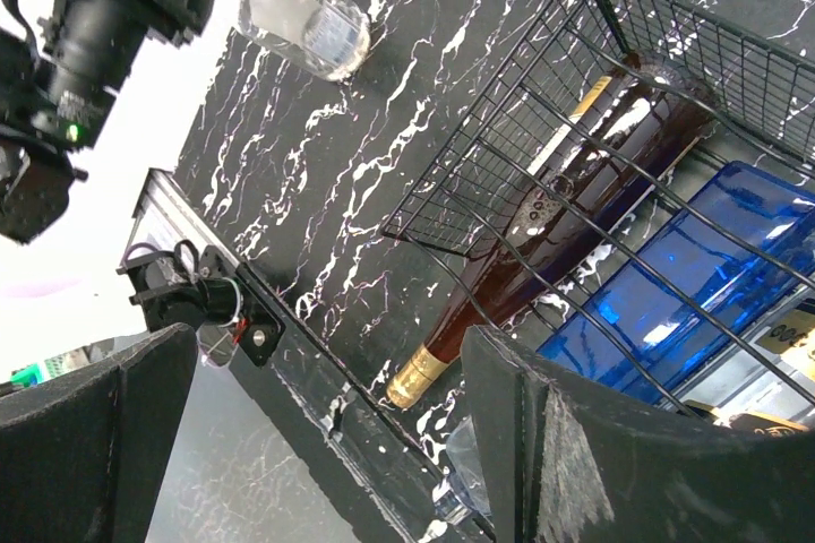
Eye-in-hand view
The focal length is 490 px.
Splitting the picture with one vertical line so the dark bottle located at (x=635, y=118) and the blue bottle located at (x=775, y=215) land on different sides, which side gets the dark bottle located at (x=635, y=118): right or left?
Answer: Left.
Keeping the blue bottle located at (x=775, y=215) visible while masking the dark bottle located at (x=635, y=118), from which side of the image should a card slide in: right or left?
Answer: Left.
